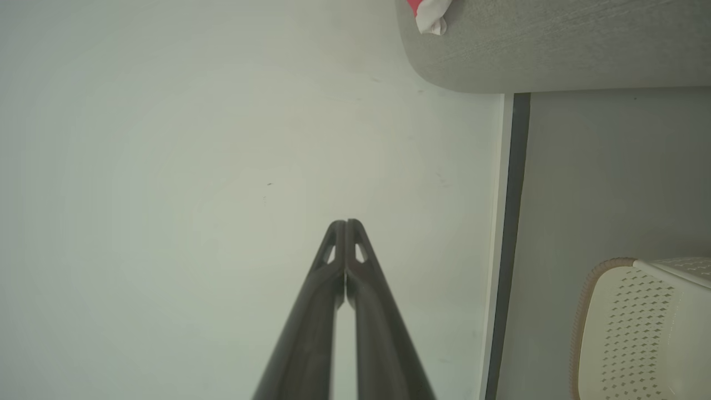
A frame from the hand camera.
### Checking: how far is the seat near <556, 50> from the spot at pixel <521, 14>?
4 cm.

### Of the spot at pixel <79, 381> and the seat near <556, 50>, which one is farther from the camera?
The spot at pixel <79, 381>.

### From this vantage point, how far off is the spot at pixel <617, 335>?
42 cm.

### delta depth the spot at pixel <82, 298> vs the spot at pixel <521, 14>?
44 cm.

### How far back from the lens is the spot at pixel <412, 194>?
66 cm.

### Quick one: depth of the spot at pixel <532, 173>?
60 cm.

